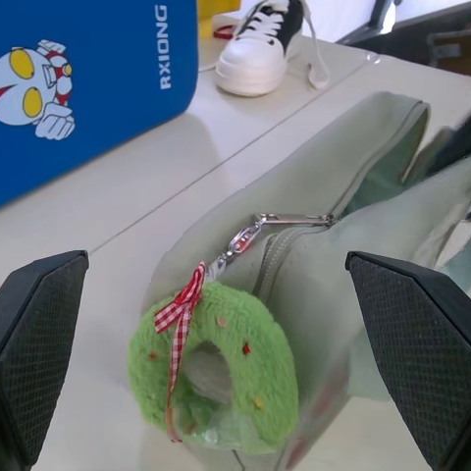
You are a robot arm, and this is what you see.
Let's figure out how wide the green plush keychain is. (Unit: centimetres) About 6.4 centimetres.
